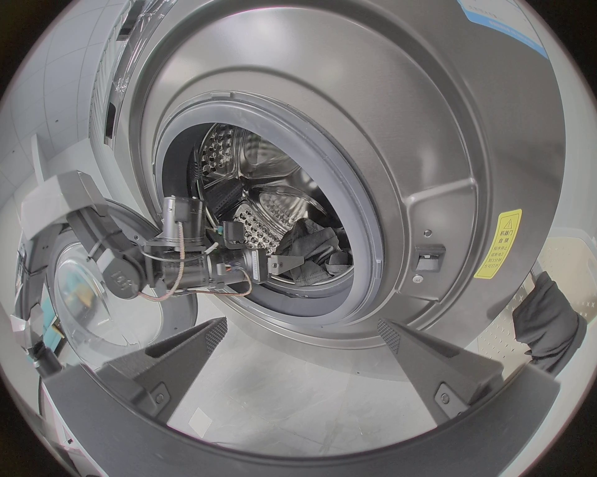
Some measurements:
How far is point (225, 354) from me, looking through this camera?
52.3 cm
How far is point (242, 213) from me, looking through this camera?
52.0 cm
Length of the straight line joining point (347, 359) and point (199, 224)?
36.5 cm
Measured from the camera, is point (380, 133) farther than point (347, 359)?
no
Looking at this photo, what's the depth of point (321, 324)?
21.6 cm
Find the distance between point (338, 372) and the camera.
38.6 cm
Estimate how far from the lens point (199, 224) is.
18.4 cm
